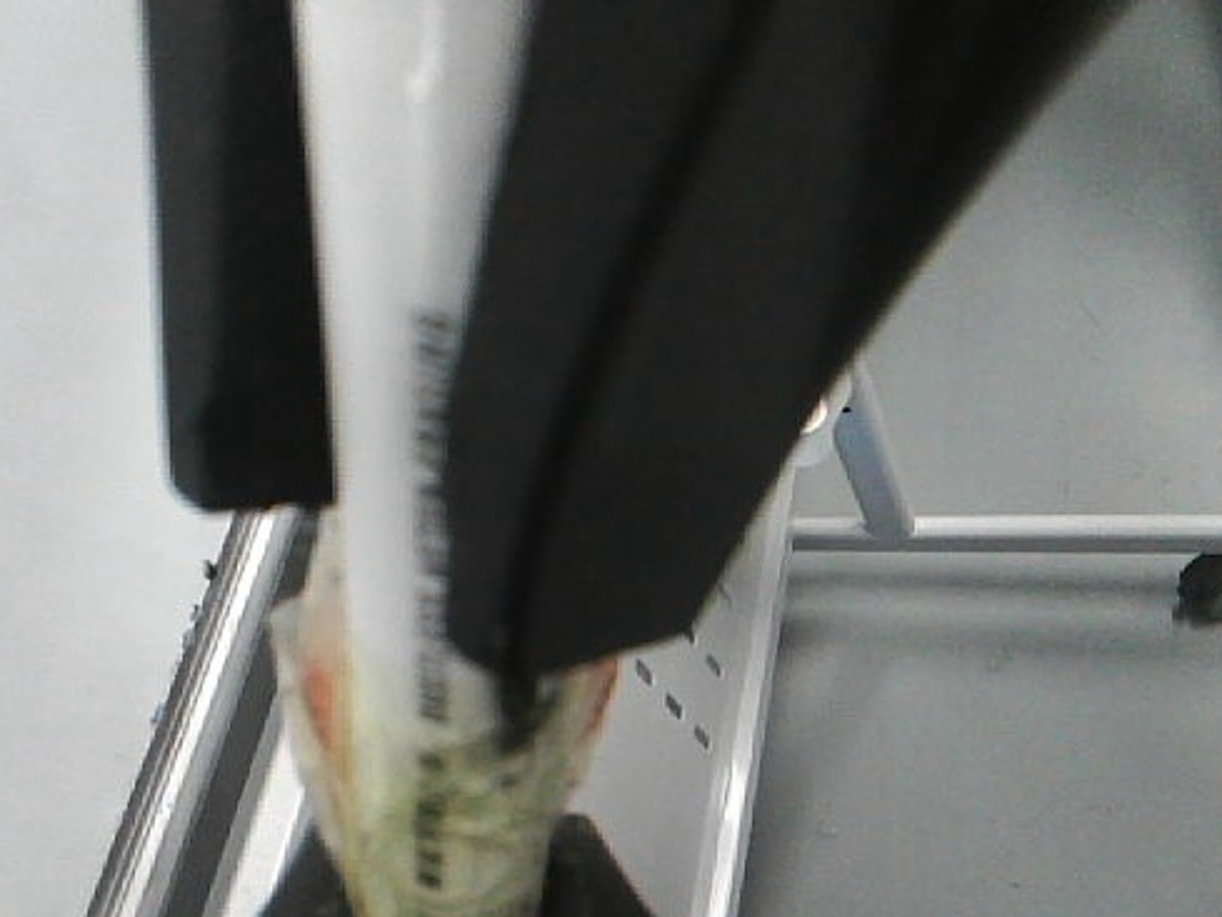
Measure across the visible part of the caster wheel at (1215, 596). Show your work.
Actual span ≈ 5.4 cm
Endpoints: (1215, 555), (1215, 623)
Span in the image = 623 - 555 = 68 px
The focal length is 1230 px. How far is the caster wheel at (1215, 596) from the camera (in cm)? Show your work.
Distance from the camera = focal length * actual span / span in the image = 1230 * 5.4 / 68 = 97.7 cm
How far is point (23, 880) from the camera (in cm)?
25.2
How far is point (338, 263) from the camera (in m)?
0.064
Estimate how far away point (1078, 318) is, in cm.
121.4
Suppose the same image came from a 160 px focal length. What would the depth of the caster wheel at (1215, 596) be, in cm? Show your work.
Distance from the camera = focal length * actual span / span in the image = 160 * 5.4 / 68 = 12.7 cm
